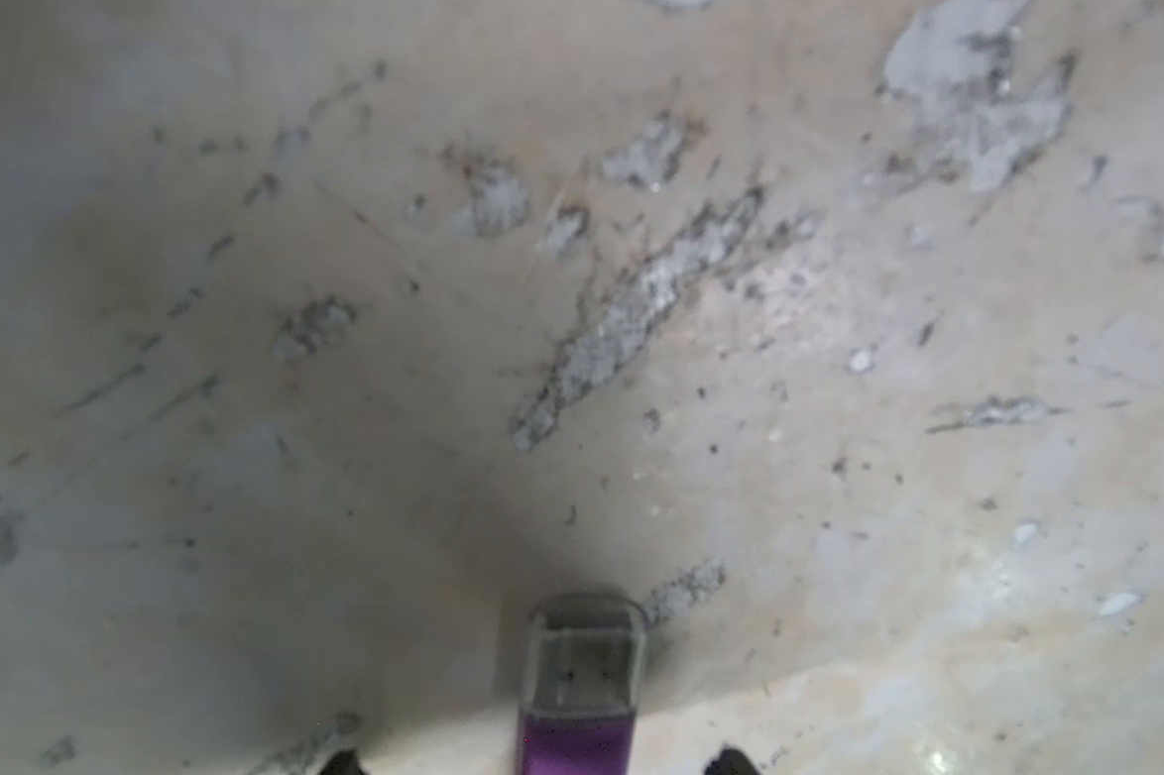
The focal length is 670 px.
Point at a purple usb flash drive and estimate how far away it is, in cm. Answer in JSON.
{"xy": [589, 627], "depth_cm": 9.2}
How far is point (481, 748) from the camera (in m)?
0.105
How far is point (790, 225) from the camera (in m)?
0.077
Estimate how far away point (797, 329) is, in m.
0.082
